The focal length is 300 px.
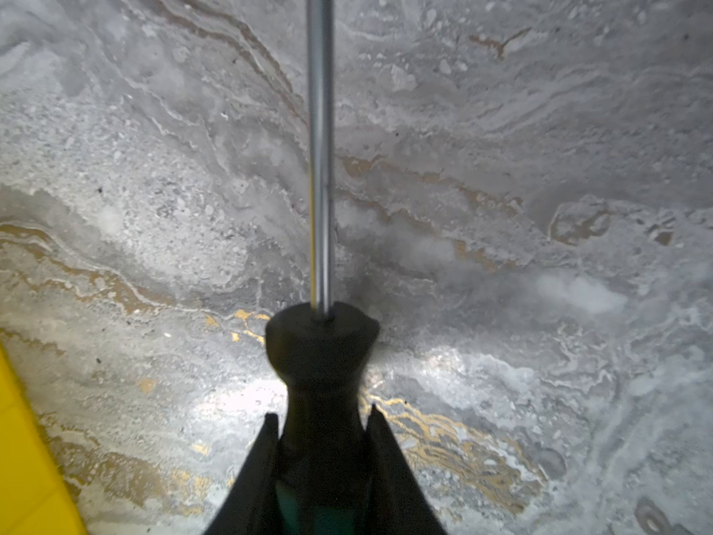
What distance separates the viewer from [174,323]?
0.429ft

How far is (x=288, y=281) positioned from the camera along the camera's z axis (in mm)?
128

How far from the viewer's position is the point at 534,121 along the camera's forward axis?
0.117m

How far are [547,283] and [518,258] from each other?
0.049 ft

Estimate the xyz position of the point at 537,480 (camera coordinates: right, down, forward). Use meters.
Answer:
(0.078, 0.087, 0.142)

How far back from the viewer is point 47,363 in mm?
134

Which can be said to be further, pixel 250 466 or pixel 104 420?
pixel 104 420

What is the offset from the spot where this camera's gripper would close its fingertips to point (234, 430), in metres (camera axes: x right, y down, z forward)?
(-0.048, 0.024, 0.045)

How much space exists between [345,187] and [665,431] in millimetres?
160

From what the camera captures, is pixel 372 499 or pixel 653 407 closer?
pixel 372 499

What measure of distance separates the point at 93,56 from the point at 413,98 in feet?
0.432

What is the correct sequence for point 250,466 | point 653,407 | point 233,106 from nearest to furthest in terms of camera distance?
point 250,466
point 233,106
point 653,407

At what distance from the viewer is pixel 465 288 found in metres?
0.128

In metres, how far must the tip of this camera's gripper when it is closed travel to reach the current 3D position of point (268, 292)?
0.058

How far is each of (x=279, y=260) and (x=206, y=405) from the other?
2.98 inches

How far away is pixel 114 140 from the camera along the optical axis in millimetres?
117

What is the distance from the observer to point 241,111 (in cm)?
11.5

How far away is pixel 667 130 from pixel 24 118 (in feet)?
0.837

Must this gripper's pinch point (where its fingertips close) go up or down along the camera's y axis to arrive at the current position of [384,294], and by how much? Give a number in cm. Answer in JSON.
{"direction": "up", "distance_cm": 3.8}

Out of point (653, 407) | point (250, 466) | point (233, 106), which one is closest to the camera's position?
point (250, 466)

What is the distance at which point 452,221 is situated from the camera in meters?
0.123

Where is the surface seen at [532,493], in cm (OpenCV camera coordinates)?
(7.7, 9.4, 14.3)

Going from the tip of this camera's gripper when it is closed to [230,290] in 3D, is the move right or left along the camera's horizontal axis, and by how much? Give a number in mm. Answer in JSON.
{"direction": "left", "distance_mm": 45}

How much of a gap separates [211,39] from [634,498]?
250 millimetres

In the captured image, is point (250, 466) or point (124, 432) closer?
point (250, 466)

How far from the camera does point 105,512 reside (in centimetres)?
14.9

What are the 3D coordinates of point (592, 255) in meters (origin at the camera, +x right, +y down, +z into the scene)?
(0.090, -0.004, 0.125)
